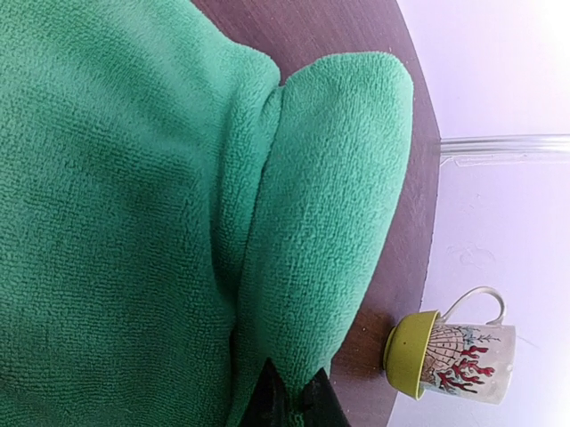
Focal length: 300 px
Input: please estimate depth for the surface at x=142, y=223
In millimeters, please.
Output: 82 millimetres.
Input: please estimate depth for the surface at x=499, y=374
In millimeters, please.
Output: 219 millimetres.
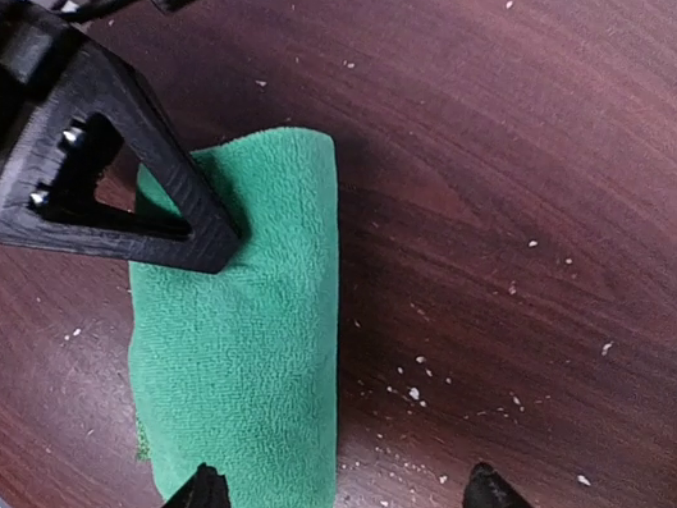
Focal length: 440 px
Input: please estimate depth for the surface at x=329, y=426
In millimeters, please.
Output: 149 millimetres.
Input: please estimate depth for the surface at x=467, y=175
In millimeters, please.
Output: 203 millimetres.
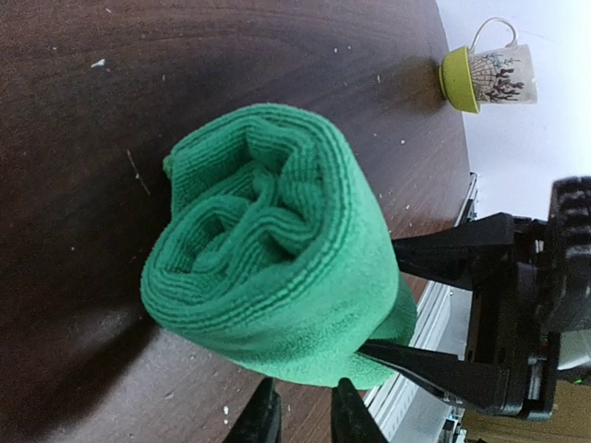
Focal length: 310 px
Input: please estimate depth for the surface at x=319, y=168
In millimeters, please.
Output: 79 millimetres.
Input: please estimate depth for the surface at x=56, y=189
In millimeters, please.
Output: 78 millimetres.
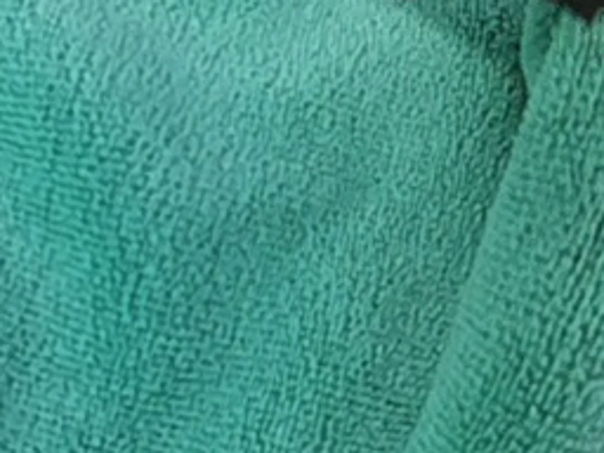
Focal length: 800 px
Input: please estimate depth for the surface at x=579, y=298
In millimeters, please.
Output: 79 millimetres.
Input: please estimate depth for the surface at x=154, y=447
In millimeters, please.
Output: 88 millimetres.
